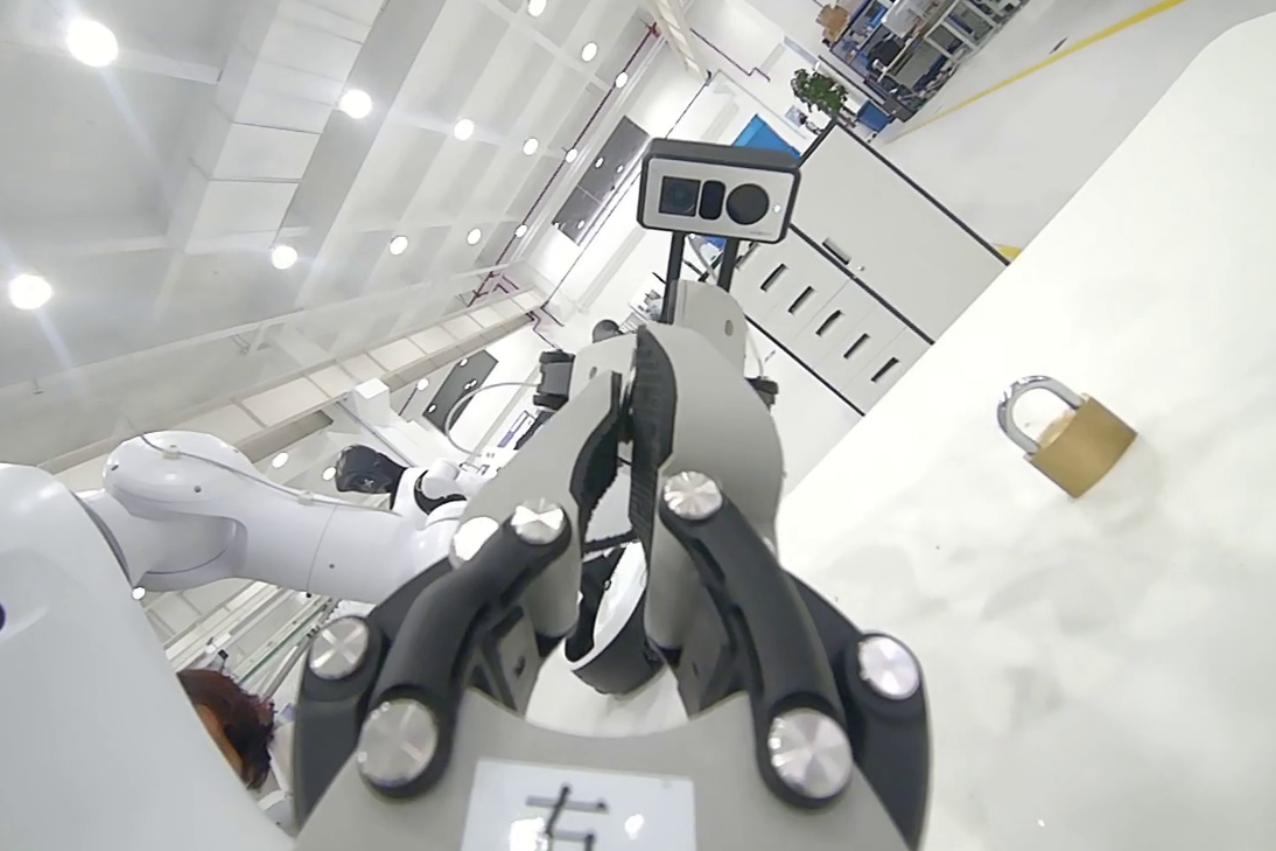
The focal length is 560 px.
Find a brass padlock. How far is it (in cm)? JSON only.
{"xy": [1079, 447], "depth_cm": 27.3}
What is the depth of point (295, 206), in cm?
421.1
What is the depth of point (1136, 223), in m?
0.38
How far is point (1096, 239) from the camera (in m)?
0.41
